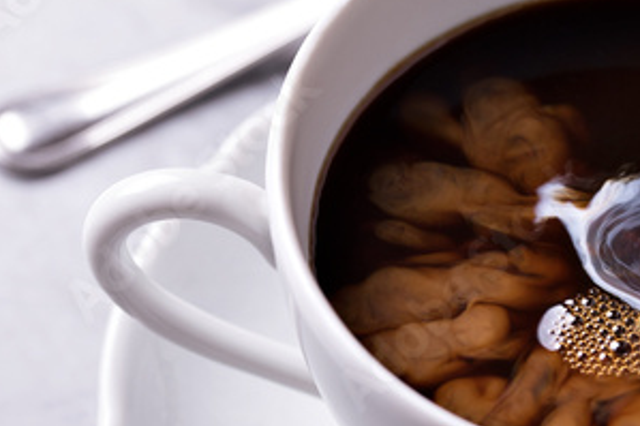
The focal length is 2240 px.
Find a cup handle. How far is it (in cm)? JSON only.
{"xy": [168, 305], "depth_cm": 25.7}
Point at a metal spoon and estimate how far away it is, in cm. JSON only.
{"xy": [146, 86], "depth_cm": 34.9}
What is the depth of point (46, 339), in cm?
33.0
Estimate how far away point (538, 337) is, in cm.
25.4
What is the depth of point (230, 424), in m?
0.283
